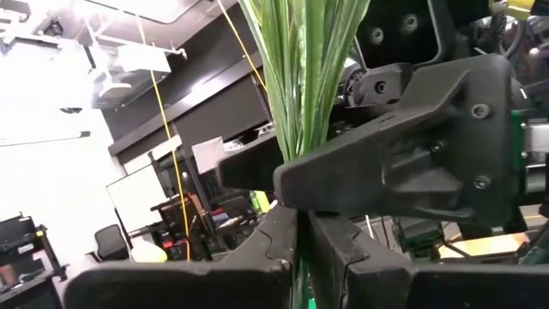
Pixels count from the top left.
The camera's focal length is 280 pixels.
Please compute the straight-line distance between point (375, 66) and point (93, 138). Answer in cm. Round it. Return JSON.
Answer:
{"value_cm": 451}
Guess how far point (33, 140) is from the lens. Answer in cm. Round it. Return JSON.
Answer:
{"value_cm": 326}
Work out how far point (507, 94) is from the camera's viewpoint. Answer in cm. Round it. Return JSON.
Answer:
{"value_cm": 8}
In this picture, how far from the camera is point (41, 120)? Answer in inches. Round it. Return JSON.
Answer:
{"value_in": 133}
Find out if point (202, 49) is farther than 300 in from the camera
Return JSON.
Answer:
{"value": false}
